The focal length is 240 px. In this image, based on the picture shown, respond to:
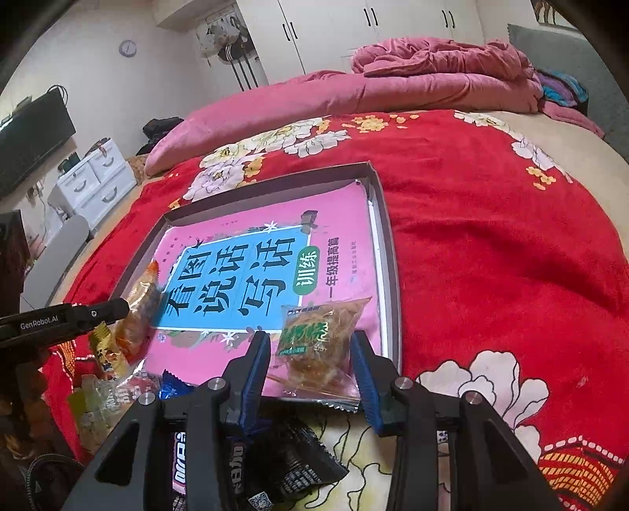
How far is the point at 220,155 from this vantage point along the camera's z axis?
0.491m

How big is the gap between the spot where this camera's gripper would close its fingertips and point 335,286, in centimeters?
6.1

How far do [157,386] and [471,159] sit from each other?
0.377m

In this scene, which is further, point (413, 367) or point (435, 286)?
point (435, 286)

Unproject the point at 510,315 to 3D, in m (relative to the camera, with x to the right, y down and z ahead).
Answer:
(0.139, 0.028, 0.125)

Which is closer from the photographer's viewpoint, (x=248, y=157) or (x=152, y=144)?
(x=248, y=157)

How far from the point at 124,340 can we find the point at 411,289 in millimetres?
244

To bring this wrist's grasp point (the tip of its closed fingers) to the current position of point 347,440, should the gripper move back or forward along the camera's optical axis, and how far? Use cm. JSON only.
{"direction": "back", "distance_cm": 2.1}

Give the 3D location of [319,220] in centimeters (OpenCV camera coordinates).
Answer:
(0.7, -5.4, 23.4)

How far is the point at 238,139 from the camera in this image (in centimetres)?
53.7

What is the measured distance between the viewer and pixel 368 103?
0.474m

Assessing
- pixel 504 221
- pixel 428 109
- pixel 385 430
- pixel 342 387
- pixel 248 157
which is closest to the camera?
pixel 385 430

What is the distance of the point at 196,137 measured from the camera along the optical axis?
565 mm

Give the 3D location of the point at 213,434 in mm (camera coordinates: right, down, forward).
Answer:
(-27, 43, 51)

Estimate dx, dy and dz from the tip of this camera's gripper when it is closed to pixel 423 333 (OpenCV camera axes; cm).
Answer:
(6.8, 0.0, 0.7)

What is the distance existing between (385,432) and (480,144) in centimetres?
36.4

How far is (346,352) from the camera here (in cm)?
11.2

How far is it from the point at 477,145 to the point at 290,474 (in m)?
0.400

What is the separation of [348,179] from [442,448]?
0.838 feet

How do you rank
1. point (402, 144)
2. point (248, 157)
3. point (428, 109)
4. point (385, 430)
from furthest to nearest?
point (428, 109)
point (248, 157)
point (402, 144)
point (385, 430)

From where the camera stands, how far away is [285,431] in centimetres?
11.0

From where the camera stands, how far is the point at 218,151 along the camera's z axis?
51.0 cm

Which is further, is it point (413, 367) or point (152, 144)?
point (152, 144)

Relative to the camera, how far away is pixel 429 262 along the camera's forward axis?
16.7cm

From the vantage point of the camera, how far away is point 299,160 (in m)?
0.323

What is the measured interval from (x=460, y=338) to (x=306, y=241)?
0.153 meters

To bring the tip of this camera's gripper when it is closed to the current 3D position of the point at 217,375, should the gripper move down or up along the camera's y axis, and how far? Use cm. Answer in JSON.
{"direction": "down", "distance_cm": 3.7}
